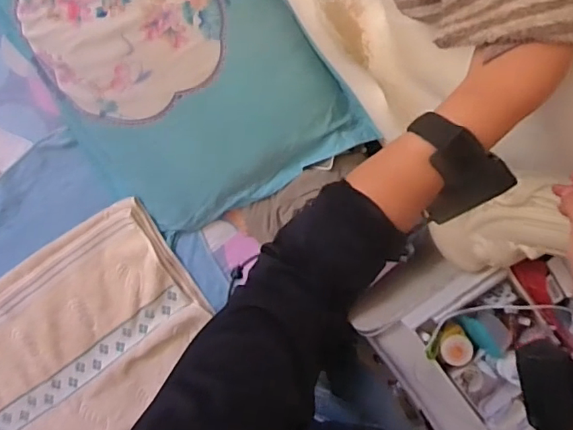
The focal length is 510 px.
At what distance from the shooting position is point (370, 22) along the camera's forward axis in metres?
0.63

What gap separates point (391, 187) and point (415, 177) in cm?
1.9

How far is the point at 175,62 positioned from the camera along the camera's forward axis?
798 millimetres

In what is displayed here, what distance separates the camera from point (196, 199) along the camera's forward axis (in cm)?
86.1

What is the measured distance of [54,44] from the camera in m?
0.82

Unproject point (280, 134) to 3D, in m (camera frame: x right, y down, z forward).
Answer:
(-0.014, -0.134, 0.849)

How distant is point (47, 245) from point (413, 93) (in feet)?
2.16

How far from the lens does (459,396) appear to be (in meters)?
0.96

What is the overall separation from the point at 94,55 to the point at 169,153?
209 millimetres

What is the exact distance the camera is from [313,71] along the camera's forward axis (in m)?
0.84

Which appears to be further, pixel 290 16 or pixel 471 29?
pixel 290 16

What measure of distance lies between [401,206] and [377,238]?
3.0 cm

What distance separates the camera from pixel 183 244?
922mm

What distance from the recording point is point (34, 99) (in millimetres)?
870

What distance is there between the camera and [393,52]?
0.62 meters

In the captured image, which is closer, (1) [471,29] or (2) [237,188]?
(1) [471,29]

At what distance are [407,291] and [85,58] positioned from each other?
71.4 centimetres

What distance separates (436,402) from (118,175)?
703 mm

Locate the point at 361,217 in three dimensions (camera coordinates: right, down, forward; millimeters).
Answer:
(54, 0, 393)

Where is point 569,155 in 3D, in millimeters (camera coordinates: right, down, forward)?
(246, -55, 483)
